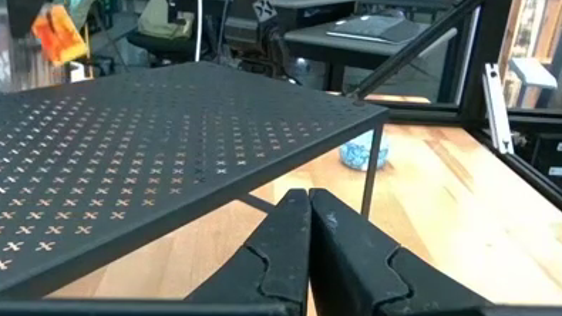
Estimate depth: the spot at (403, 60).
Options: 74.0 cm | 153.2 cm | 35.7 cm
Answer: 74.0 cm
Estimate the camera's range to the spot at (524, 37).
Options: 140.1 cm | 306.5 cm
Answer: 306.5 cm
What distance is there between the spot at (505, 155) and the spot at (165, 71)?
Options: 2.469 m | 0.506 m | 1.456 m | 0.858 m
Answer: 0.506 m
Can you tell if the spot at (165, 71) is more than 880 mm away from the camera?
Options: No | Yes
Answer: No
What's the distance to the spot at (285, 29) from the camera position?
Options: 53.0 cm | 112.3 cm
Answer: 112.3 cm
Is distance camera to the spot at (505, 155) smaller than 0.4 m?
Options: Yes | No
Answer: No
